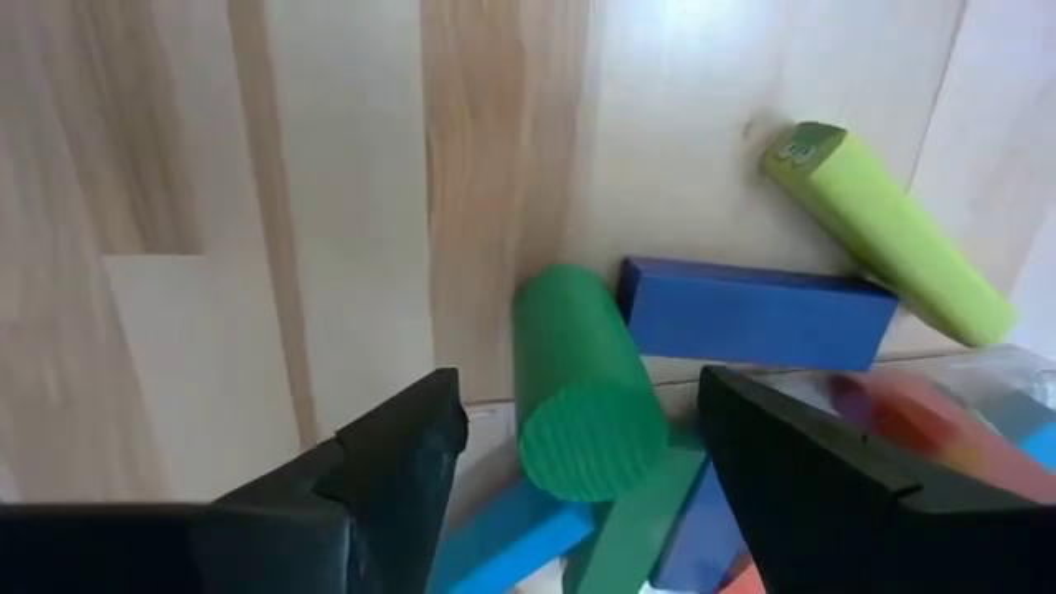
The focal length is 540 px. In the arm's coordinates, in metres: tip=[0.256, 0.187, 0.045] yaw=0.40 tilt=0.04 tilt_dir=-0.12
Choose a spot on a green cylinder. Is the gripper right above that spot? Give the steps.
Green cylinder: at (575, 383)
Spot straight below the gripper: (589, 390)
Error right in the picture ≈ -0.005 m
Error up in the picture ≈ 0.007 m
Picture right, in the arm's axes = (cos(yaw), sin(yaw)) = (cos(0.40), sin(0.40)) = (0.921, 0.389)
Picture up, in the arm's axes = (-sin(yaw), cos(yaw)) = (-0.389, 0.921)
Move = error right × picture right + error up × picture up = -0.005 × (0.921, 0.389) + 0.007 × (-0.389, 0.921) = (-0.007, 0.005) m
Target = tip + move = (0.256, 0.187) + (-0.007, 0.005) = (0.249, 0.192) m
Distance to move = √((-0.007)² + 0.005²) = 0.009 m
Lined up (within 0.02 m)? 0.009 < 0.02, so yes
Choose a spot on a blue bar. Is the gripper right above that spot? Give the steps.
Blue bar: at (751, 314)
Spot straight below the gripper: (589, 390)
Error right in the picture ≈ 0.048 m
Error up in the picture ≈ 0.001 m
Picture right, in the arm's axes = (cos(yaw), sin(yaw)) = (cos(0.40), sin(0.40)) = (0.921, 0.389)
Picture up, in the arm's axes = (-sin(yaw), cos(yaw)) = (-0.389, 0.921)
Move = error right × picture right + error up × picture up = 0.048 × (0.921, 0.389) + 0.001 × (-0.389, 0.921) = (0.044, 0.020) m
Target = tip + move = (0.256, 0.187) + (0.044, 0.020) = (0.300, 0.207) m
Distance to move = √(0.044² + 0.020²) = 0.048 m
Lined up (within 0.02 m)? 0.048 ≥ 0.02, so no
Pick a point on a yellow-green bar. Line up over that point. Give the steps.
Yellow-green bar: at (890, 235)
Spot straight below the gripper: (589, 390)
Error right in the picture ≈ 0.075 m
Error up in the picture ≈ 0.025 m
Picture right, in the arm's axes = (cos(yaw), sin(yaw)) = (cos(0.40), sin(0.40)) = (0.921, 0.389)
Picture up, in the arm's axes = (-sin(yaw), cos(yaw)) = (-0.389, 0.921)
Move = error right × picture right + error up × picture up = 0.075 × (0.921, 0.389) + 0.025 × (-0.389, 0.921) = (0.059, 0.052) m
Target = tip + move = (0.256, 0.187) + (0.059, 0.052) = (0.315, 0.239) m
Distance to move = √(0.059² + 0.052²) = 0.079 m
Lined up before moving (within 0.02 m)? 0.079 ≥ 0.02, so no
